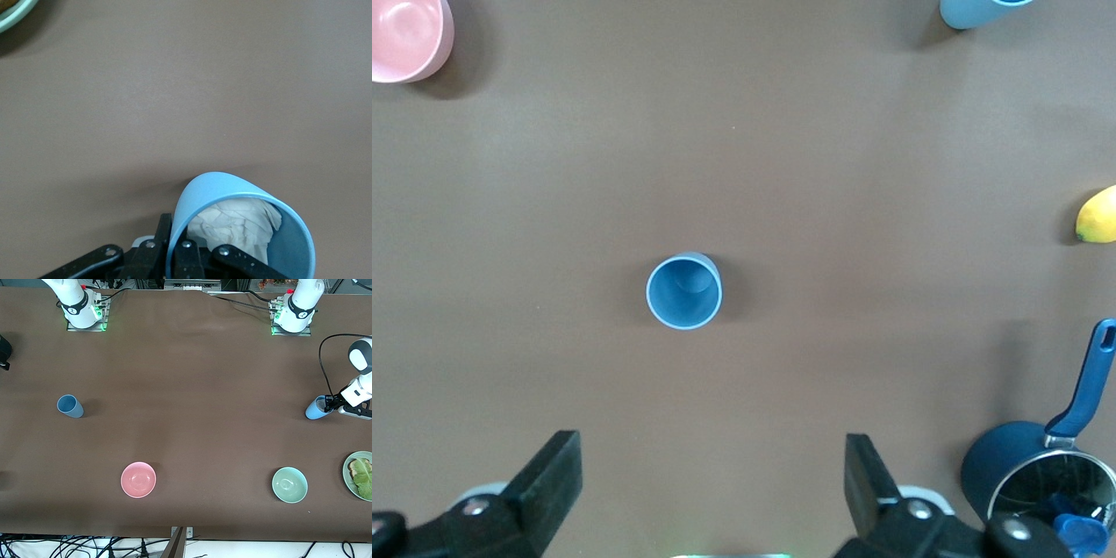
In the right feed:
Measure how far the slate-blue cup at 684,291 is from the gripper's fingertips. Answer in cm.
41 cm

